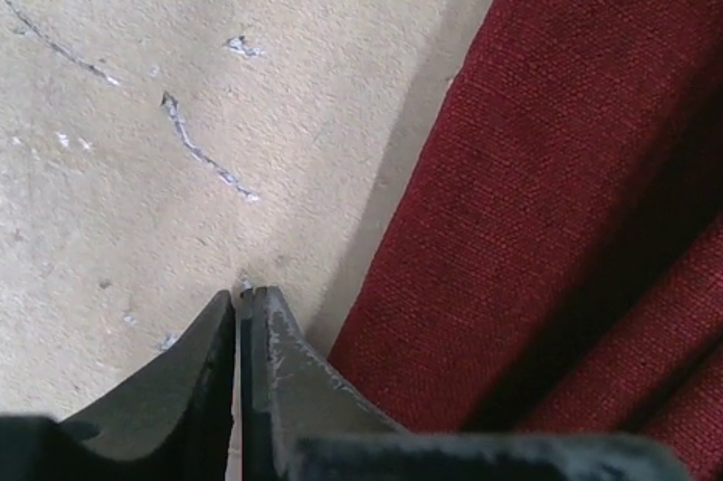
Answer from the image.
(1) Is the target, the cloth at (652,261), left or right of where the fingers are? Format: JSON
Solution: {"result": "right"}
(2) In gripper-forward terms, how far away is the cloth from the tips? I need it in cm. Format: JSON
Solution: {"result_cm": 0.6}
